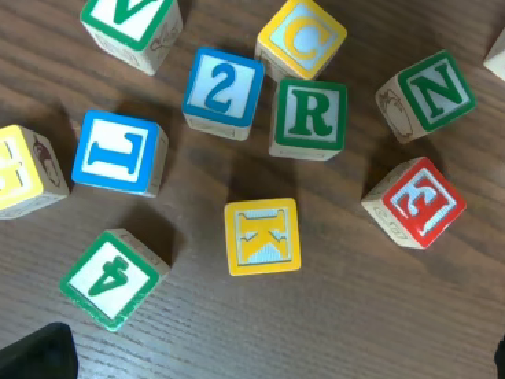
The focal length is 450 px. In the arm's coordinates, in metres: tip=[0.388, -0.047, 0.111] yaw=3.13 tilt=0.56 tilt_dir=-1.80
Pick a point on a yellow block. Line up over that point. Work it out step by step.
Yellow block: at (262, 242)
Going straight down, the gripper lands at: (245, 286)
Offset right in the picture ≈ 0.005 m
Offset up in the picture ≈ 0.021 m
Picture right, in the arm's axes = (cos(yaw), sin(yaw)) = (cos(3.13), sin(3.13)) = (-1.000, 0.012)
Picture up, in the arm's axes = (-sin(yaw), cos(yaw)) = (-0.012, -1.000)
Move = offset right × picture right + offset up × picture up = 0.005 × (-1.000, 0.012) + 0.021 × (-0.012, -1.000) = (-0.005, -0.021) m
Target = tip + move = (0.388, -0.047) + (-0.005, -0.021) = (0.383, -0.068) m
Length of the move = √((-0.005)² + (-0.021)²) = 0.022 m
Lined up to begin with (within 0.02 m)? 0.022 ≥ 0.02, so no
